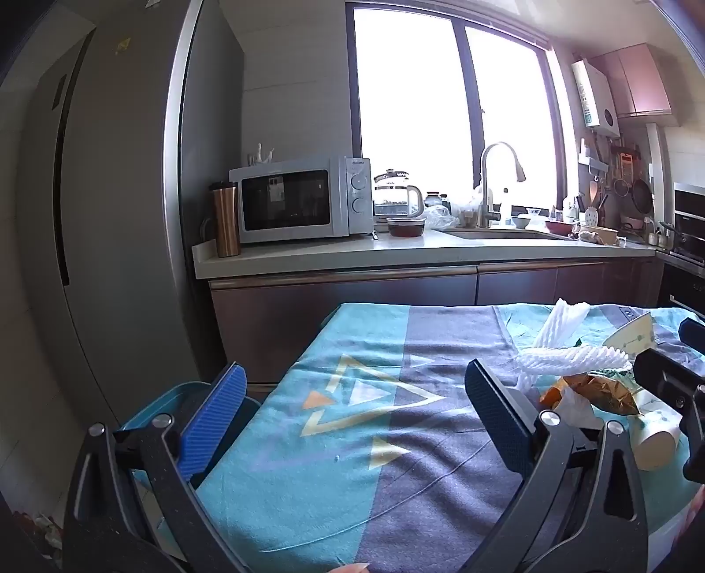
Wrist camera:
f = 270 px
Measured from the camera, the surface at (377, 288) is 67.3 centimeters away.
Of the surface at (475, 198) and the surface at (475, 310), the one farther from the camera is the surface at (475, 198).
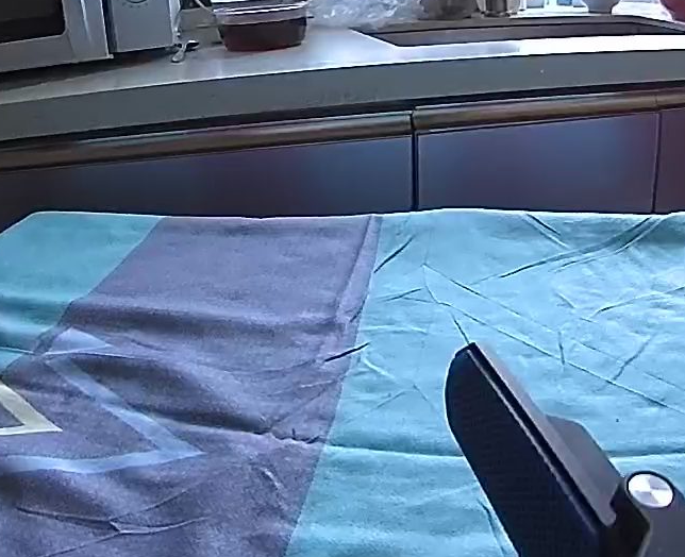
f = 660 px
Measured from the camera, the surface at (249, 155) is 66.5 centimeters away.
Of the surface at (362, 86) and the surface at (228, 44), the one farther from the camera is the surface at (228, 44).
